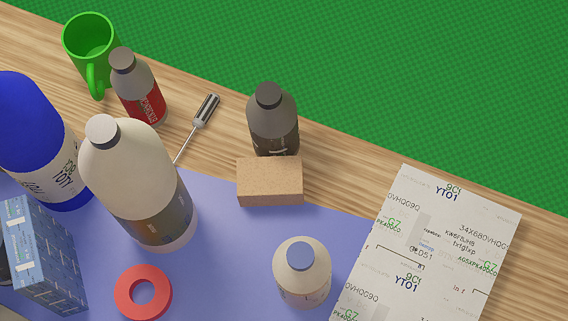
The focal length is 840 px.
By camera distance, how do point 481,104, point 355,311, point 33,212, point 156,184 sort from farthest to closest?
point 481,104 > point 355,311 > point 33,212 > point 156,184

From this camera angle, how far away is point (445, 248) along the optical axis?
3.349 feet

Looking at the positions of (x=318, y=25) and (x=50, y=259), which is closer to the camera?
(x=50, y=259)

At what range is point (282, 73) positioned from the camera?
2043 millimetres

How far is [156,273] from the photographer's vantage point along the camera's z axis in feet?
3.369

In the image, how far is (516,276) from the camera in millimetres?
1024

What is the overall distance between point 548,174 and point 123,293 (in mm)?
1212

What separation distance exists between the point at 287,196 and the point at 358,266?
0.120 m

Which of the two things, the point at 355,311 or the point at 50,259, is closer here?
the point at 50,259

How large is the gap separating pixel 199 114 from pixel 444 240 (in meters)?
0.351

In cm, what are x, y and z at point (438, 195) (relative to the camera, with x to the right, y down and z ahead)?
(19.1, 4.3, 104.4)

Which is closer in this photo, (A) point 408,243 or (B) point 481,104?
(A) point 408,243

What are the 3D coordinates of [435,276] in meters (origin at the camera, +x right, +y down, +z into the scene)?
(0.181, 0.139, 1.010)

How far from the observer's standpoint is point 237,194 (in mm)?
1026

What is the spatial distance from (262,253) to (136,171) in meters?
0.276

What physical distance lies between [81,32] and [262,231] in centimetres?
35.5

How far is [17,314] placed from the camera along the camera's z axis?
3.269 feet

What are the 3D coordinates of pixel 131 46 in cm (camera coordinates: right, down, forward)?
(-37.7, -28.3, 209.0)

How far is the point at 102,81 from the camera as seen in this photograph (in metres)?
1.112

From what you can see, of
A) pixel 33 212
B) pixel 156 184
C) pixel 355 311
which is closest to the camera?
pixel 156 184

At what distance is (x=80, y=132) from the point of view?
3.665ft

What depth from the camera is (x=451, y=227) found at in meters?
1.029

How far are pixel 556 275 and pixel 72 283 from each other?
57.8 centimetres
